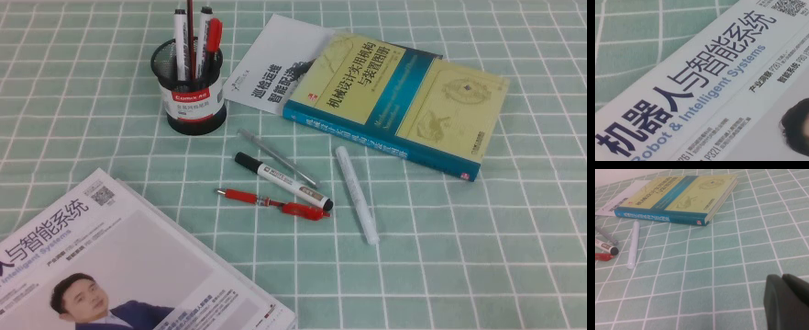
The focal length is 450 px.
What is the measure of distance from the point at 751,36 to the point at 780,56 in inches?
1.25

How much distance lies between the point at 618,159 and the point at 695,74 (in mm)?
81

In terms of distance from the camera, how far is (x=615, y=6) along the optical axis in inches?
15.20

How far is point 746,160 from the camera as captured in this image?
0.248 metres

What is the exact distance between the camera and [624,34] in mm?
353

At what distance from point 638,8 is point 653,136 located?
0.149 metres

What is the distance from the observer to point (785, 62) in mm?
311

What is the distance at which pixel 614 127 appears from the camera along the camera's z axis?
27.5 centimetres

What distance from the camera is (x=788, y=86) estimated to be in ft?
0.957

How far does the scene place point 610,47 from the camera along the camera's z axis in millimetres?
342

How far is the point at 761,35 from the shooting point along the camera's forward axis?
0.337m

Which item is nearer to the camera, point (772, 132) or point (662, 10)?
point (772, 132)

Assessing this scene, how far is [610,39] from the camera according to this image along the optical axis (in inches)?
13.77

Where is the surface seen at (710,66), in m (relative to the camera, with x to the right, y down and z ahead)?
(0.006, -0.010, 0.314)

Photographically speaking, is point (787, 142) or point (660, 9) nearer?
point (787, 142)

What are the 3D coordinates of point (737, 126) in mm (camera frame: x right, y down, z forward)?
(21, 27, 268)

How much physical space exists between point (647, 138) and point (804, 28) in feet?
0.493

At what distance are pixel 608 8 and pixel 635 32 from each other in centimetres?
4.5

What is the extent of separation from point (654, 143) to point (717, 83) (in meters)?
0.061

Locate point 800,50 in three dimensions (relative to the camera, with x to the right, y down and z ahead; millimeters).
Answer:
(70, -21, 320)

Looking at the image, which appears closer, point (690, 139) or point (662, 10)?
point (690, 139)
